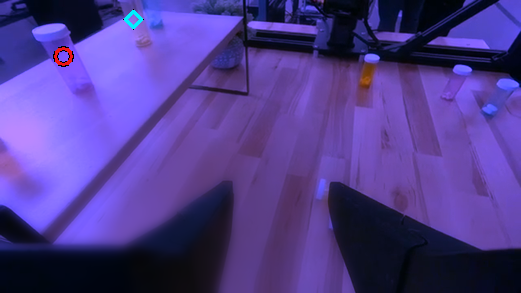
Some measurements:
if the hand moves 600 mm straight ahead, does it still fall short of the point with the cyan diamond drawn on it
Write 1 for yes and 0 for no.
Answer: 0
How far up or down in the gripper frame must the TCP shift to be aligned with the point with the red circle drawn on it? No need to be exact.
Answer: 53 mm up
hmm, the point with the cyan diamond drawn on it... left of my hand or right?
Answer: left
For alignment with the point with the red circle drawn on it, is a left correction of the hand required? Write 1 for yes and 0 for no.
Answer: 1
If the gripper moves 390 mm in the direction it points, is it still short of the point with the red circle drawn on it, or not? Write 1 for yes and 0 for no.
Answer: 0
